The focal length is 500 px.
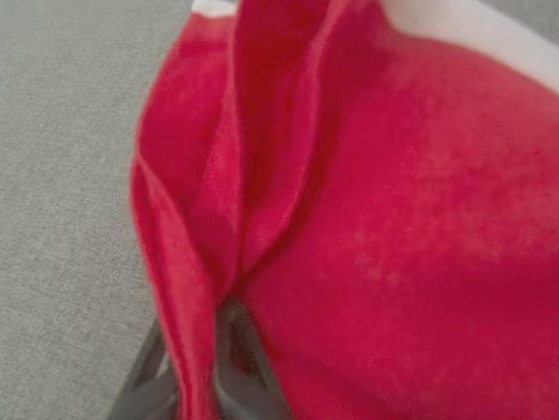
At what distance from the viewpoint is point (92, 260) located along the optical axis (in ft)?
0.54

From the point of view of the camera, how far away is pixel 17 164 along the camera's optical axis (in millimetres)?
223

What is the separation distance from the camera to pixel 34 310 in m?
0.16

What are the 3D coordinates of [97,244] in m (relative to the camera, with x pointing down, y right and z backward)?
(0.011, -0.063, -0.169)

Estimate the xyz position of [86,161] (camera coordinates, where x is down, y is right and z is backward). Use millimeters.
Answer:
(-20, -79, -203)

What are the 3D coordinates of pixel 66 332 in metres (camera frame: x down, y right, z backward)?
(0.039, -0.069, -0.151)

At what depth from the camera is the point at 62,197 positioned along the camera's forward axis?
194 mm

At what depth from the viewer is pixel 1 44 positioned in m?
0.34

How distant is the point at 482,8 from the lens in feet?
0.59

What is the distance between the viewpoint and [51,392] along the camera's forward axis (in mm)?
140

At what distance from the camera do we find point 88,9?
318 mm

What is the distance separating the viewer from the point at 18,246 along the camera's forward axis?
0.610 ft
